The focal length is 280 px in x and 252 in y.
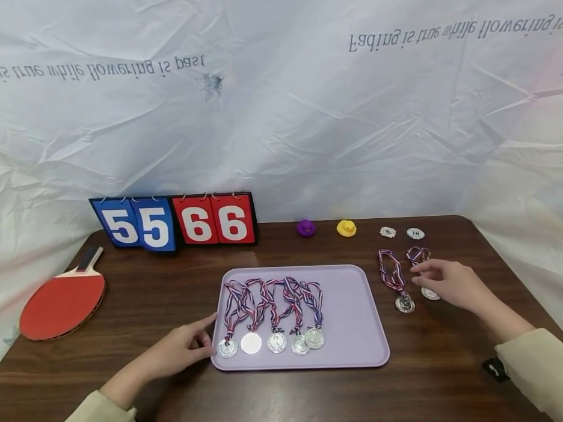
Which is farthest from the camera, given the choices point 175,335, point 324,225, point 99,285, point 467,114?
point 324,225

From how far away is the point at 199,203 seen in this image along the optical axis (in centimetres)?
60.8

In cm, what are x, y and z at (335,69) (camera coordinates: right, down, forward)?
(8.4, -24.6, 43.3)

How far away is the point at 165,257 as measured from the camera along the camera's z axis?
667 mm

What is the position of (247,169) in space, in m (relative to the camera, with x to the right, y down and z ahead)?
(-0.072, -0.097, 0.590)

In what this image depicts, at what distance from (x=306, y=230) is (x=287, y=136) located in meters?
0.269

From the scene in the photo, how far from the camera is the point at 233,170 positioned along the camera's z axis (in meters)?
0.595

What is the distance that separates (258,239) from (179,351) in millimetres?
342

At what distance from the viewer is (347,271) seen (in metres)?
0.595

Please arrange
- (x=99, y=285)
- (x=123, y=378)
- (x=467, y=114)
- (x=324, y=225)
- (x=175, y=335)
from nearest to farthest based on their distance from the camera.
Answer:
(x=123, y=378)
(x=175, y=335)
(x=467, y=114)
(x=99, y=285)
(x=324, y=225)

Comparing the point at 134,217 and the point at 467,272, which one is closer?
the point at 467,272

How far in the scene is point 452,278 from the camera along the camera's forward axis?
0.452 metres

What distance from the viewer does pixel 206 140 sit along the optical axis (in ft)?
1.856

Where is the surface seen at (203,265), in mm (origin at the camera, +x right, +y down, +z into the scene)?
(-183, 142, 647)

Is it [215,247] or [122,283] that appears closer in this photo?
[122,283]

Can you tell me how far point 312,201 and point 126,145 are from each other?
0.417 metres

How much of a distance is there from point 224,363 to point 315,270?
25.6 centimetres

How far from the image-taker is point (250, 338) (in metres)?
0.502

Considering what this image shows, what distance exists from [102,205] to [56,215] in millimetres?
115

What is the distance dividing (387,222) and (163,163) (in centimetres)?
56.6

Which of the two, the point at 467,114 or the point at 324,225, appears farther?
the point at 324,225

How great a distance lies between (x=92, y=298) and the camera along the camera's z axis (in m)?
0.563

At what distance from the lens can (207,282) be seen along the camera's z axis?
0.608 metres
